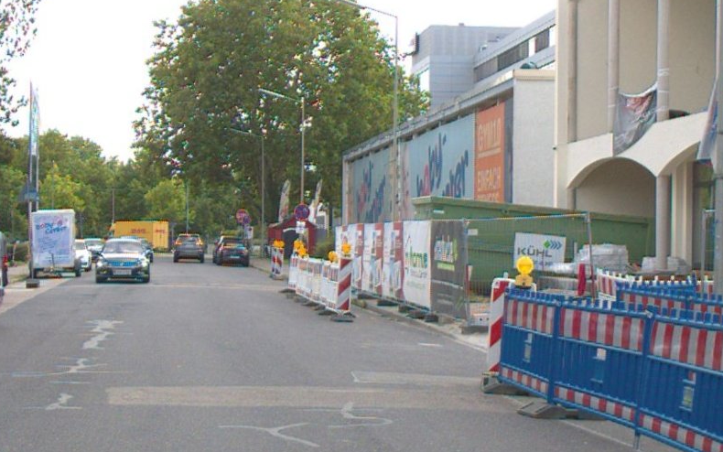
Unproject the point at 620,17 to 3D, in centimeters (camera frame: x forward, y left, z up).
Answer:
(4753, -824, 633)

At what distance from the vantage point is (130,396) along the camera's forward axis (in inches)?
543

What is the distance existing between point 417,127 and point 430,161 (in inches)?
209

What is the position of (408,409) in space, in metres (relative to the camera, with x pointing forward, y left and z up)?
(13.28, -0.42, -1.57)

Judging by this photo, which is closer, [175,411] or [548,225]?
[175,411]

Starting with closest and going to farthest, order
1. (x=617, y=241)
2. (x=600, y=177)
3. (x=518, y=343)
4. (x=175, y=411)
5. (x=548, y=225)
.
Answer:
1. (x=175, y=411)
2. (x=518, y=343)
3. (x=617, y=241)
4. (x=548, y=225)
5. (x=600, y=177)

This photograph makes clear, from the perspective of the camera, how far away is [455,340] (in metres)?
23.1

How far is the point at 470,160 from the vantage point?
202 feet

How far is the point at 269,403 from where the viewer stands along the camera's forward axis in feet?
44.9

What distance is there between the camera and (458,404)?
546 inches

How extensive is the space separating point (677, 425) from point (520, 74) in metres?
42.4

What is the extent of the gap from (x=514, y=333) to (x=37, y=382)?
5.06m

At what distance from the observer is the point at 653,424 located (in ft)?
38.6

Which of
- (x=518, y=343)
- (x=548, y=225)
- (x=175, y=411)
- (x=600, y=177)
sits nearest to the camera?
(x=175, y=411)

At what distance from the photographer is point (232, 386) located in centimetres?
1489

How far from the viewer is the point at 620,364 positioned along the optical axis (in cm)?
1269

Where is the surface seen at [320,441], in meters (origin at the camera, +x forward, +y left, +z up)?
(10.95, 0.30, -1.52)

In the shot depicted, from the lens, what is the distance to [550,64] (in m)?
53.0

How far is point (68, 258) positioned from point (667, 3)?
28730 millimetres

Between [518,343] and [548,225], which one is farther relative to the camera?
[548,225]

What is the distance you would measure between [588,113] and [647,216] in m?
5.99

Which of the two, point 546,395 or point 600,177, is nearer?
point 546,395

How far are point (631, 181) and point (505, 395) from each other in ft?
109
